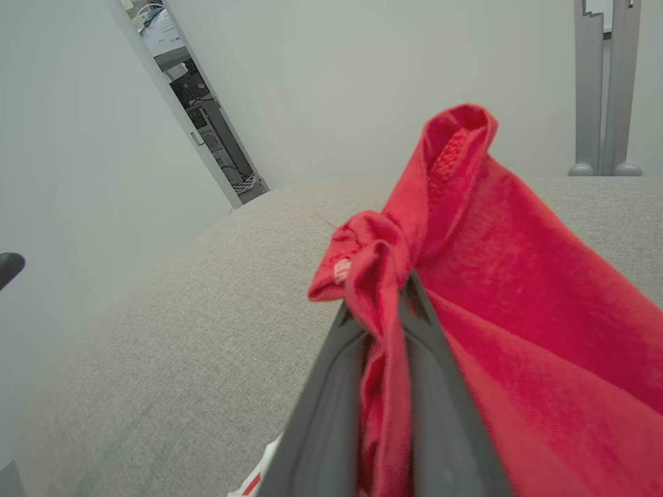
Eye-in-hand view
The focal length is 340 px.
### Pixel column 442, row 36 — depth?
57.3 cm

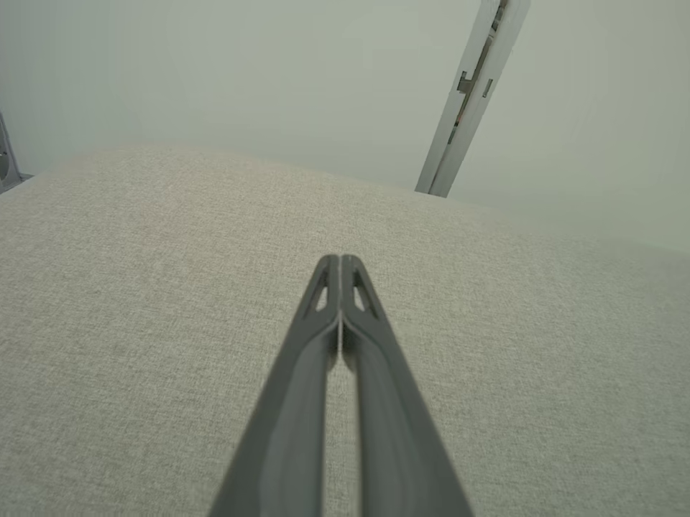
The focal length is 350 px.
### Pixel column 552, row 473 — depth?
20.5 cm

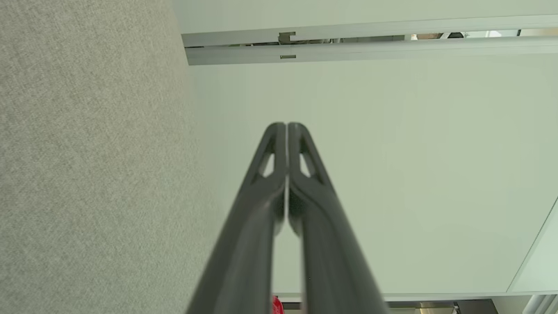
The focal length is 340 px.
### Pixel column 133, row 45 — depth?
27.7 cm

